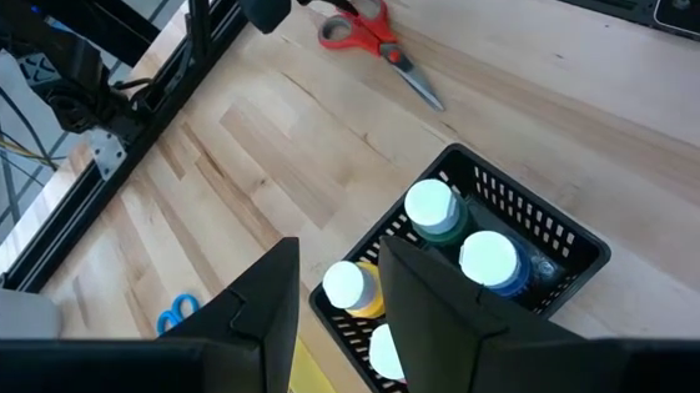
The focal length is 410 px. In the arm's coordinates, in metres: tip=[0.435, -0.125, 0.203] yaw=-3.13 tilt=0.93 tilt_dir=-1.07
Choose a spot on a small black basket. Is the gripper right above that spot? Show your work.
Small black basket: pixel (518, 213)
Going straight down, the gripper lands at: (488, 321)
Offset right in the picture ~ 0.034 m
Offset up in the picture ~ 0.064 m
Picture right, in the arm's axes = (cos(yaw), sin(yaw)) = (cos(-3.13), sin(-3.13)) = (-1.000, -0.012)
Picture up, in the arm's axes = (-sin(yaw), cos(yaw)) = (0.012, -1.000)
Move = offset right * picture right + offset up * picture up = 0.034 * (-1.000, -0.012) + 0.064 * (0.012, -1.000) = (-0.033, -0.064) m
Target = tip + move = (0.435, -0.125) + (-0.033, -0.064) = (0.402, -0.189) m
Distance to move = sqrt((-0.033)**2 + (-0.064)**2) = 0.072 m
Lined up (within 0.02 m)? 0.072 >= 0.02, so no
